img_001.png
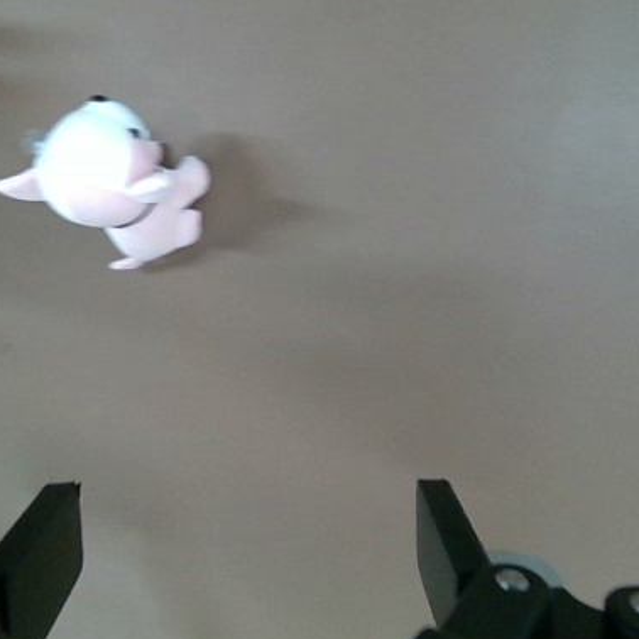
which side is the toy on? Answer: left
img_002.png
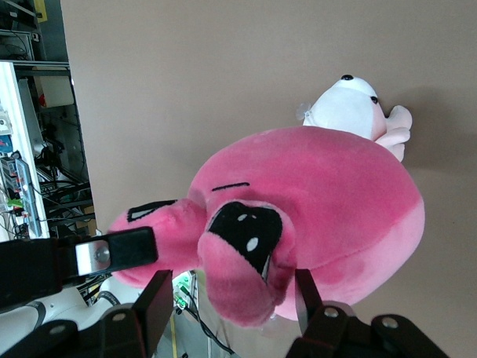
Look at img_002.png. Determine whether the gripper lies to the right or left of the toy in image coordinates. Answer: left
